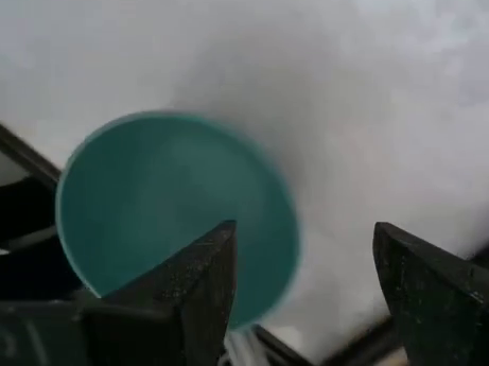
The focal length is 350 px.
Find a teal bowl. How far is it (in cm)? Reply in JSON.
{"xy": [167, 175], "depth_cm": 25.3}
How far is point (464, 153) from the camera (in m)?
0.241
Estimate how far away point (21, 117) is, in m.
0.272
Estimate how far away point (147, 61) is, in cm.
24.6
